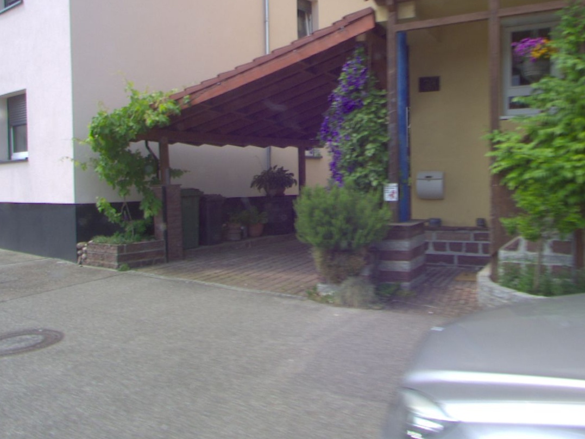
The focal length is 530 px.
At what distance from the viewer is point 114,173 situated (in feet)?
28.6

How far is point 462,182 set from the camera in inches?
295

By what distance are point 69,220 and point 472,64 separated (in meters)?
6.94

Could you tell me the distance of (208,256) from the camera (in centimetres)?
971

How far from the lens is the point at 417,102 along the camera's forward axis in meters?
7.71

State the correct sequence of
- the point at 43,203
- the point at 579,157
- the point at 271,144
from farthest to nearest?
the point at 271,144 → the point at 43,203 → the point at 579,157

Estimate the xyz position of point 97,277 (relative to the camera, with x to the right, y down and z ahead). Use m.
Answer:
(-2.80, 0.79, 7.93)

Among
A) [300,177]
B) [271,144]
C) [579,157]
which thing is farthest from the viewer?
[300,177]

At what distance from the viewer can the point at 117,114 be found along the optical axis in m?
8.49

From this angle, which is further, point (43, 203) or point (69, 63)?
point (43, 203)

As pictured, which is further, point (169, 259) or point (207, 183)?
point (207, 183)

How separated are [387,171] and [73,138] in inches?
170

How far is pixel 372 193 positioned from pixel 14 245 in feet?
25.9

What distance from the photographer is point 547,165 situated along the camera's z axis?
17.1ft

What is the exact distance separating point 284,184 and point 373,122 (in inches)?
201

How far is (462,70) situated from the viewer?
7.35 m

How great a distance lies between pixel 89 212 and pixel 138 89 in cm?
234

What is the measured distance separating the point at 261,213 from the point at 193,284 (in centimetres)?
426

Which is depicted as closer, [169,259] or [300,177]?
[169,259]

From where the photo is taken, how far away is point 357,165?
21.9ft

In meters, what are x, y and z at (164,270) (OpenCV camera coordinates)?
(-1.94, 0.74, 8.29)

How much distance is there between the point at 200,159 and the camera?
36.2 feet

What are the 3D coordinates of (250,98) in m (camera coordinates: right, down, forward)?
(-0.68, -1.88, 8.61)
